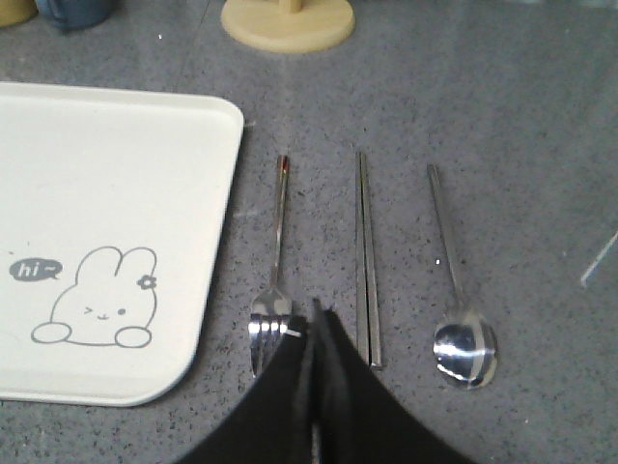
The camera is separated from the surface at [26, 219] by 32.6 cm.
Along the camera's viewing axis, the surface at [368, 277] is 30.9 cm out.
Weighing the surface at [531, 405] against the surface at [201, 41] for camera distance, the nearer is the surface at [531, 405].
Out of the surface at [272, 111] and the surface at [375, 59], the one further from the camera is the surface at [375, 59].
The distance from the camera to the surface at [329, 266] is 31.5 cm.
